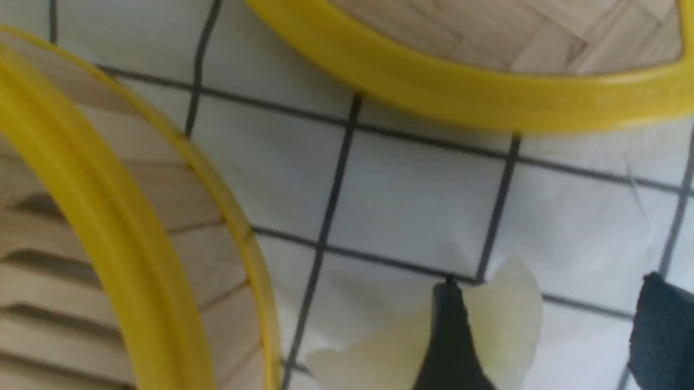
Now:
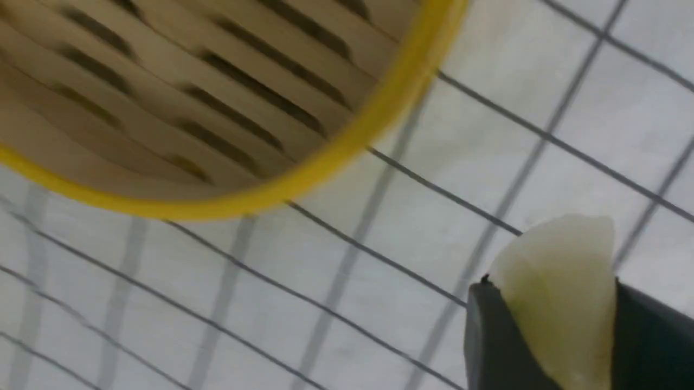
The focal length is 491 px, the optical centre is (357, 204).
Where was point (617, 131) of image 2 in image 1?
out of view
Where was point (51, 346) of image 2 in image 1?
out of view
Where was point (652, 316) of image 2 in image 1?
on the gripper
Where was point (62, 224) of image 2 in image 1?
out of view
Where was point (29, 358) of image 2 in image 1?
out of view
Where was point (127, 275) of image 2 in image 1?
out of view
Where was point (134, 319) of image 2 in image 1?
out of view
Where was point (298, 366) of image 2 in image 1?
out of view
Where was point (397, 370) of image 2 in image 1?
out of view
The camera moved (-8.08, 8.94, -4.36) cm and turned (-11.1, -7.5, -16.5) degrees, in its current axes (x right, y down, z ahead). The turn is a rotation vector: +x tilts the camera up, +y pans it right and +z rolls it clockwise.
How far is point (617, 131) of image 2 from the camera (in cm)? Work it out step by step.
In image 1: out of view, so can't triangulate
Depth: about 19.5 cm
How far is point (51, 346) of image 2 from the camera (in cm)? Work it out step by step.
In image 1: out of view, so can't triangulate
Depth: about 29.6 cm
